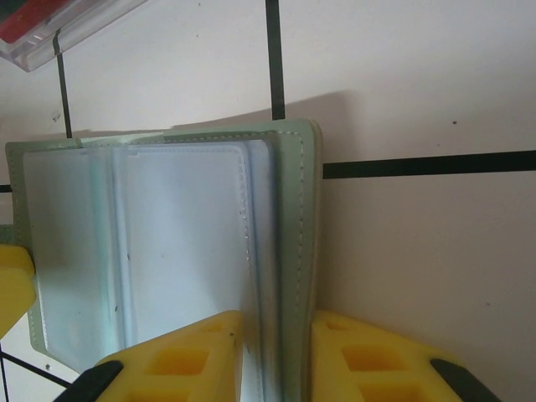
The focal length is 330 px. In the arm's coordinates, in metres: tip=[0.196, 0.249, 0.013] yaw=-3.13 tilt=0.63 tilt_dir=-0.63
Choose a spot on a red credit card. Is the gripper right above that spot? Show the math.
Red credit card: pixel (23, 25)
Going straight down, the gripper lands at: (275, 326)
Offset right in the picture ≈ -0.101 m
Offset up in the picture ≈ 0.100 m
Picture right, in the arm's axes = (cos(yaw), sin(yaw)) = (cos(-3.13), sin(-3.13)) = (-1.000, -0.012)
Picture up, in the arm's axes = (-sin(yaw), cos(yaw)) = (0.012, -1.000)
Move = offset right * picture right + offset up * picture up = -0.101 * (-1.000, -0.012) + 0.100 * (0.012, -1.000) = (0.102, -0.099) m
Target = tip + move = (0.196, 0.249) + (0.102, -0.099) = (0.298, 0.150) m
Distance to move = sqrt(0.102^2 + (-0.099)^2) = 0.142 m
Lined up (within 0.02 m)? 0.142 >= 0.02, so no
